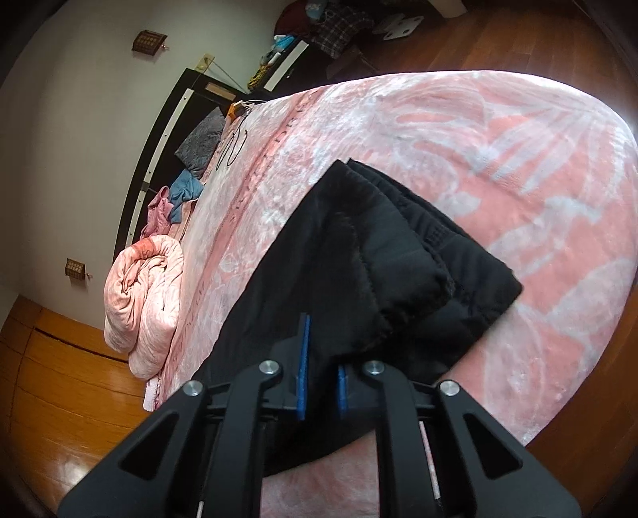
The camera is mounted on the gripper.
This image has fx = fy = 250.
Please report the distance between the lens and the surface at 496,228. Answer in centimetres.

About 11.7 centimetres.

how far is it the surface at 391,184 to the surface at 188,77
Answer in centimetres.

About 198.4 centimetres.

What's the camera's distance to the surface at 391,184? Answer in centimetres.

About 18.5 centimetres.

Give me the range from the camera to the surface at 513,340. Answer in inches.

About 3.6 inches.

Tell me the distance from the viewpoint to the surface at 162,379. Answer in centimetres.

About 91.9 centimetres.

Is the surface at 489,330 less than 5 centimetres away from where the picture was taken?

No.

